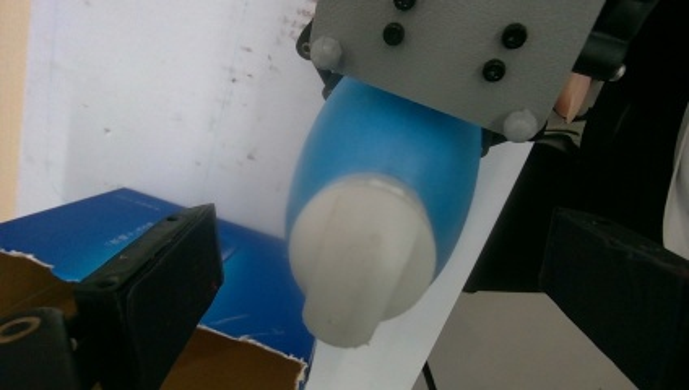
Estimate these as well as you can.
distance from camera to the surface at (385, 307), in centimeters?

about 7.1 centimeters

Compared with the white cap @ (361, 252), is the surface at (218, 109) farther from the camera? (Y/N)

Y

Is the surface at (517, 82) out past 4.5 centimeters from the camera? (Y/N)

Y

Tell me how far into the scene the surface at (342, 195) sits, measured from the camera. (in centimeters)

about 7.6 centimeters

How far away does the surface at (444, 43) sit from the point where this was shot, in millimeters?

about 73 millimeters

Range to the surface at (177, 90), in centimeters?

about 35.3 centimeters

